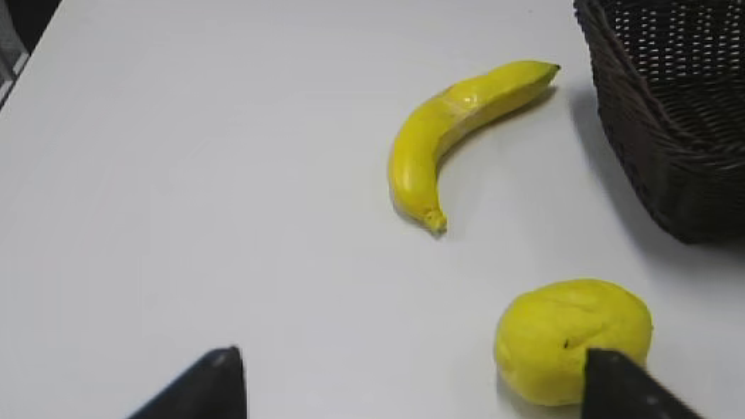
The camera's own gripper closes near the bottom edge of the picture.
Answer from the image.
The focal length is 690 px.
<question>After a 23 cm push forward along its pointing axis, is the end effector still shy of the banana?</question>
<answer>Yes.</answer>
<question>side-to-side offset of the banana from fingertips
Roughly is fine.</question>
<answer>4 cm right.</answer>
